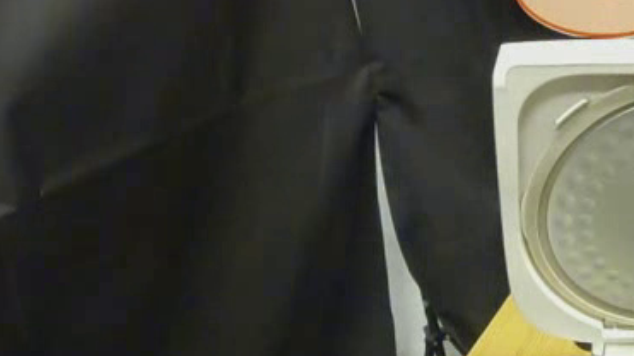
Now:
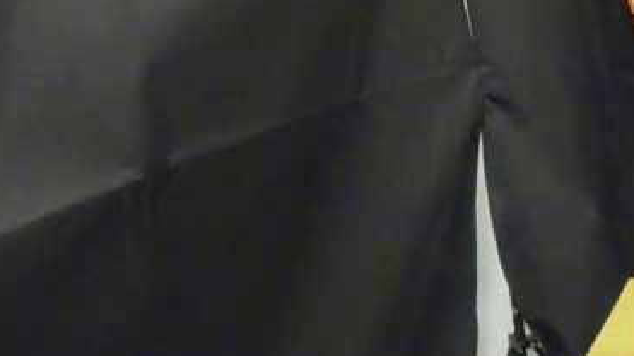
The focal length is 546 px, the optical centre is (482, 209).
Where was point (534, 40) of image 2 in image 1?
[422, 34]
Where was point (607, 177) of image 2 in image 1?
hidden
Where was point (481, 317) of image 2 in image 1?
[395, 310]
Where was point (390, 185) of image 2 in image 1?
[275, 191]
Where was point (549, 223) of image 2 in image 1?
[449, 217]
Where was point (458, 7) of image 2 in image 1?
[347, 5]
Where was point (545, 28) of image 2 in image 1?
[433, 22]
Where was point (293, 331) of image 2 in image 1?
[183, 340]
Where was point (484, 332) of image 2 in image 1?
[401, 325]
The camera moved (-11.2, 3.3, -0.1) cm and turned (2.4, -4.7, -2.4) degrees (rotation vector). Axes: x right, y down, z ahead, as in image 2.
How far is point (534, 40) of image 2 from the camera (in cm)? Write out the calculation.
Match in image 1: (422, 34)
Lens distortion: too large to triangulate
Estimated depth ≈ 96.2 cm
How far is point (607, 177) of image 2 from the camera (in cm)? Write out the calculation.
Match in image 1: hidden, so can't triangulate
Estimated depth ≈ 102.6 cm
